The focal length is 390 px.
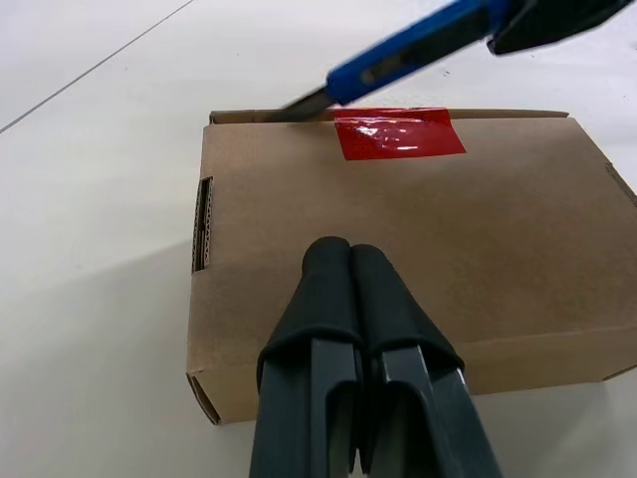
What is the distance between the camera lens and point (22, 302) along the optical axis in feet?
0.550

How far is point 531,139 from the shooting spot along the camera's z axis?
0.485 ft

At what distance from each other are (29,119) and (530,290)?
0.960 ft

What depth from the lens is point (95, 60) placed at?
0.287 meters

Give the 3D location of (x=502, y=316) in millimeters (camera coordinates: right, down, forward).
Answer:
(48, 20, 102)

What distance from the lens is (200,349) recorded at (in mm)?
94

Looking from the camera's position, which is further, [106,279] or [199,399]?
[106,279]

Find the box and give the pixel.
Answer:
[398,258]

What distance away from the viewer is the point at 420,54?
0.418 feet

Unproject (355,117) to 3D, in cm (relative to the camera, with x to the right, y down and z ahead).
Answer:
(1.4, -4.8, 15.1)

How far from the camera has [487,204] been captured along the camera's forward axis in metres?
0.125

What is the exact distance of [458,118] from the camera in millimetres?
152

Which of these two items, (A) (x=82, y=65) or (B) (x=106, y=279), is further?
(A) (x=82, y=65)

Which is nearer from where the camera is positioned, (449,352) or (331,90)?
(449,352)

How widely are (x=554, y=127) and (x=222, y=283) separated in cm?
14.1

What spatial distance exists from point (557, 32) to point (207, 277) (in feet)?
0.422

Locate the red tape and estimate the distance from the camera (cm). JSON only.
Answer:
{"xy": [398, 134], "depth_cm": 14.4}

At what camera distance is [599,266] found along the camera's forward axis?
0.113m

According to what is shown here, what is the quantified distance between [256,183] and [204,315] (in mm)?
50
